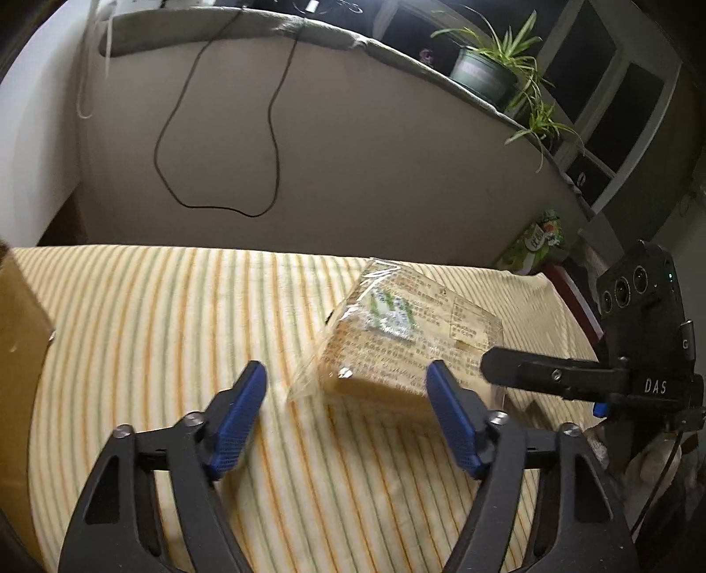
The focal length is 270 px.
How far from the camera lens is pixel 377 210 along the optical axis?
56.4cm

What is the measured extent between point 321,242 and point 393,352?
0.50 metres

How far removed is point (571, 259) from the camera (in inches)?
33.33

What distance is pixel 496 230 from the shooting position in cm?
71.0

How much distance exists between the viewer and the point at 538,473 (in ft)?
0.46

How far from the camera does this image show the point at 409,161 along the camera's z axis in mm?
477

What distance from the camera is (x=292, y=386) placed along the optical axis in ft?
0.43

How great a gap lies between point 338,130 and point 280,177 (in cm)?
13.4

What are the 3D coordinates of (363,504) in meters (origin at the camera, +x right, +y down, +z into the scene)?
(0.008, 0.104, 0.104)

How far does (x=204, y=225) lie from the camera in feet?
1.49

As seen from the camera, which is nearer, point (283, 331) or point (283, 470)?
point (283, 470)

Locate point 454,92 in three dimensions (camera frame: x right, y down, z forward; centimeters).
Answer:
(19.3, -36.4, 36.6)

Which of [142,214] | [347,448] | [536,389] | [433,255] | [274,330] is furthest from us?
[433,255]

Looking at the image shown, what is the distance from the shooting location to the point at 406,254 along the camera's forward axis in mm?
708

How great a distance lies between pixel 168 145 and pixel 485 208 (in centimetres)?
71.8

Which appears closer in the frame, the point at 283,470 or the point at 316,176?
the point at 283,470

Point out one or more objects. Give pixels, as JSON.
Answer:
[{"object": "cardboard box", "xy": [17, 353]}]

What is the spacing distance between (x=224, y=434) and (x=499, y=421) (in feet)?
0.27
